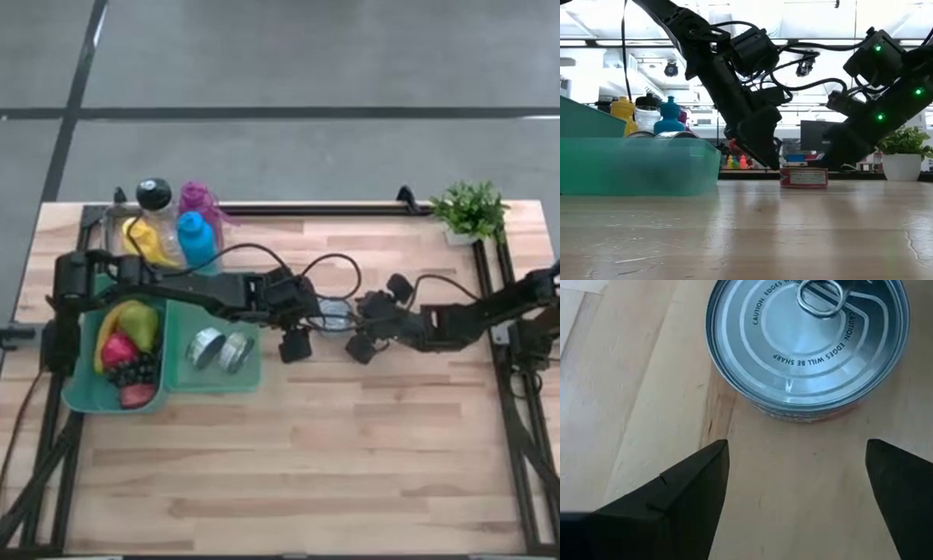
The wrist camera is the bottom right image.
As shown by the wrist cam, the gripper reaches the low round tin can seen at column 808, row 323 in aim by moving up.
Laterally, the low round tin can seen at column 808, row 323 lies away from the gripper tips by 0.005 metres to the right.
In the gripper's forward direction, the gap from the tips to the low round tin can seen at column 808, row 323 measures 0.028 metres.
